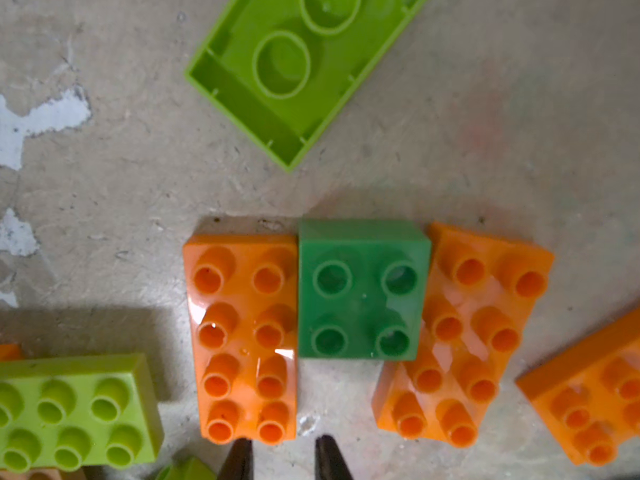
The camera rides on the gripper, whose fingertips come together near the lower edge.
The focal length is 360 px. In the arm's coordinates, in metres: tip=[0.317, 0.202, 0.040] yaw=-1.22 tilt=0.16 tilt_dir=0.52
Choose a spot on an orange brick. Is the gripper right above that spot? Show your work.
Orange brick: pixel (244, 337)
Where the gripper would land: (284, 411)
Gap right in the image ≈ -0.012 m
Gap up in the image ≈ 0.023 m
Image right, in the arm's axes = (cos(yaw), sin(yaw)) = (cos(-1.22), sin(-1.22)) = (0.344, -0.939)
Image up, in the arm's axes = (-sin(yaw), cos(yaw)) = (0.939, 0.344)
Move = gap right · image right + gap up · image up = -0.012 · (0.344, -0.939) + 0.023 · (0.939, 0.344) = (0.017, 0.019) m
Goal = tip + move = (0.317, 0.202) + (0.017, 0.019) = (0.334, 0.221) m
Distance to move = √(0.017² + 0.019²) = 0.025 m
Lined up (within 0.02 m)? 0.025 ≥ 0.02, so no
